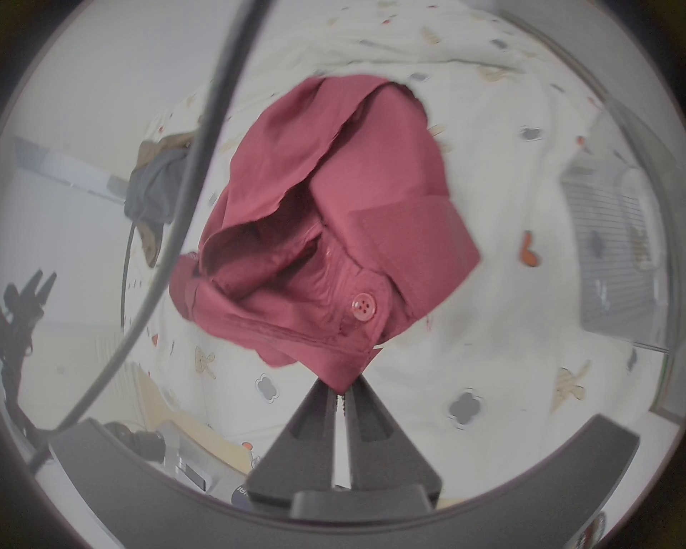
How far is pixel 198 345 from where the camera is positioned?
315 mm

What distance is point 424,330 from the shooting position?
0.611 ft

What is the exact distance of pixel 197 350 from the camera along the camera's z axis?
1.036 feet

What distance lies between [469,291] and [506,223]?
92mm

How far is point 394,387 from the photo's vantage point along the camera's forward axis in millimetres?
183

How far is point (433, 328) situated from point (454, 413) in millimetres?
107

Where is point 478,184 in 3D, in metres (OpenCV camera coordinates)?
(0.167, -0.111, 0.181)

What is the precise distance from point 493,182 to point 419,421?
0.300 metres

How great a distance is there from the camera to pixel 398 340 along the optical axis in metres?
0.193

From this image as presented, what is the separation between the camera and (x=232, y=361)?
0.276 m

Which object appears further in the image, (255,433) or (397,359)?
(255,433)

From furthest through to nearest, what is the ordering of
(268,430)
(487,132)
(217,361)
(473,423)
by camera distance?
1. (217,361)
2. (268,430)
3. (487,132)
4. (473,423)

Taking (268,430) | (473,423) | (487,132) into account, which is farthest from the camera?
(268,430)

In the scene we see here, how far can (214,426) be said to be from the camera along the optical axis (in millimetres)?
285

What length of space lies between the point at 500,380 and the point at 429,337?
3.96 inches

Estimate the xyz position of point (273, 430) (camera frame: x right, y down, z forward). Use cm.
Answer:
(-11.2, 24.9, 23.3)

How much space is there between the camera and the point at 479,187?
0.180 m

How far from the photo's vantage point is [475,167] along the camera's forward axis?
0.602 feet

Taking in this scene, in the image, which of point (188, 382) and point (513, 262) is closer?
point (513, 262)

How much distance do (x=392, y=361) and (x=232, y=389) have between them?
0.290m

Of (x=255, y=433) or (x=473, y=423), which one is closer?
(x=473, y=423)

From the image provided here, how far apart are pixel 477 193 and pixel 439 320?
0.157 m

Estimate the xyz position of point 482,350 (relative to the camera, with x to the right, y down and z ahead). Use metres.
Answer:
(0.150, 0.081, 0.161)
